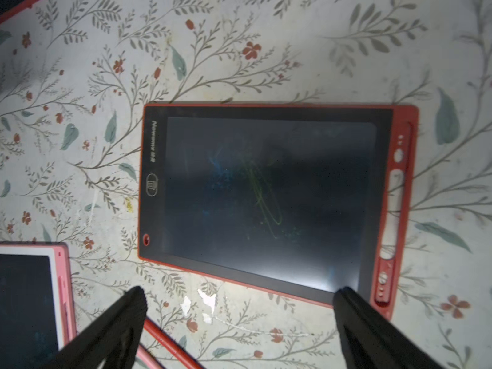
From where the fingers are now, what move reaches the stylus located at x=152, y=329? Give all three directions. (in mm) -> left by 93 mm; down by 132 mm; forward by 62 mm
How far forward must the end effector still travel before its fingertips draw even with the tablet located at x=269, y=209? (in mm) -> 81 mm
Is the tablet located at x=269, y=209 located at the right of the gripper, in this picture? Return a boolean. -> true
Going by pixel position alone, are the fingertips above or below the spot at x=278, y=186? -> below
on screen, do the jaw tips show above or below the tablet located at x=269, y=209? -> below
